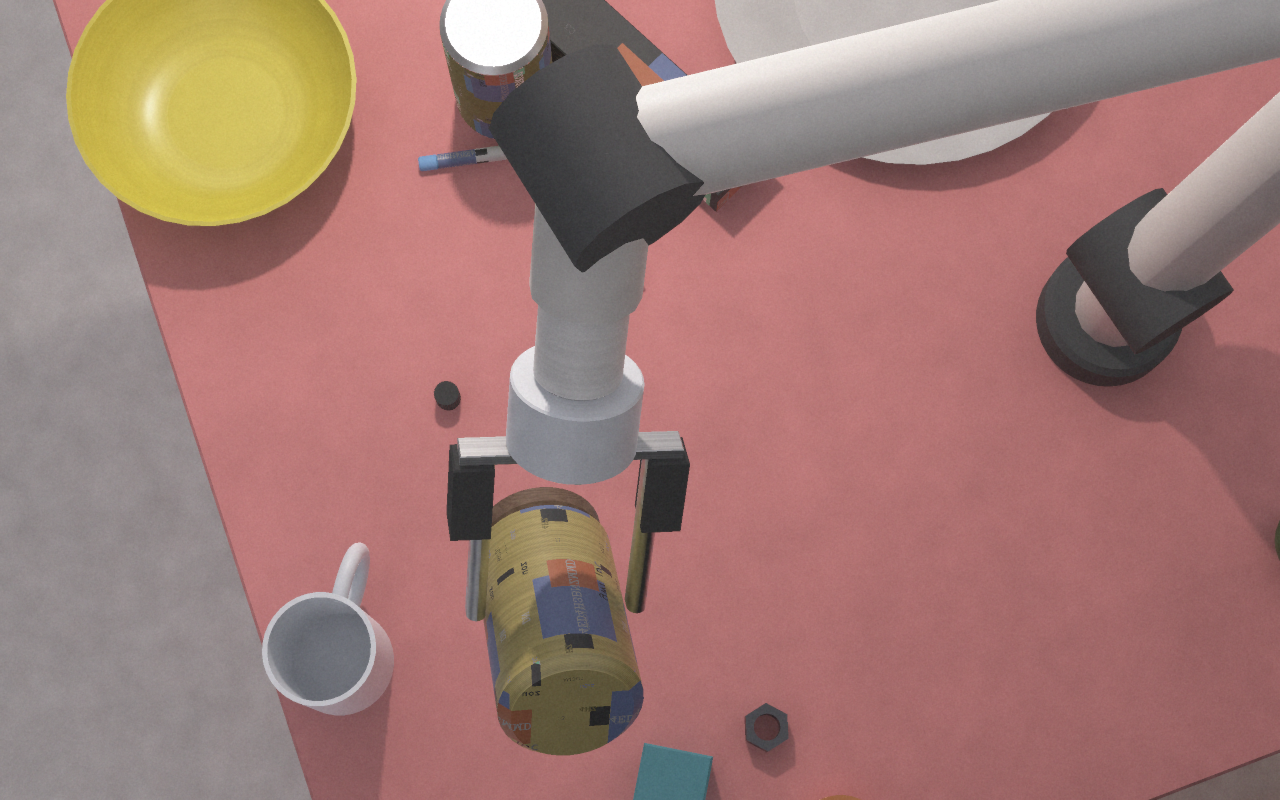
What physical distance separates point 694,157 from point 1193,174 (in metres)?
0.368

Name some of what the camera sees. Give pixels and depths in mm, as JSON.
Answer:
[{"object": "cap", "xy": [447, 395], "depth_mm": 1245}, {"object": "nut", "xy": [777, 717], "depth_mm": 1204}]

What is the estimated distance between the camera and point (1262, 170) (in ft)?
3.299

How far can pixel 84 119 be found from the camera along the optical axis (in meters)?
1.260

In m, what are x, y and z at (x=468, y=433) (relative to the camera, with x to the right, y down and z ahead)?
(-0.110, 0.021, 1.255)

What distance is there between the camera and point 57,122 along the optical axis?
2.241 m

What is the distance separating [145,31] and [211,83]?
2.11 inches

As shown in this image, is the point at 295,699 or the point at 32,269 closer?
the point at 295,699

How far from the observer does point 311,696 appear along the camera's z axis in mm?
1215

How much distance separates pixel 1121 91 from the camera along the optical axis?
83.7cm

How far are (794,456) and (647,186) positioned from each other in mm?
463

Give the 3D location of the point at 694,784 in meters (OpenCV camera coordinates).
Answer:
(0.032, 0.229, 1.167)

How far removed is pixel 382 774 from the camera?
1209 millimetres

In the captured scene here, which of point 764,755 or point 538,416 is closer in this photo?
point 538,416

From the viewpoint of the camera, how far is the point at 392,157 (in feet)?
4.250

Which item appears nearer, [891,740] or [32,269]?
[891,740]

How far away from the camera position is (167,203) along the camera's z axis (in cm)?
126.1

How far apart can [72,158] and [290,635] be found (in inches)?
47.16
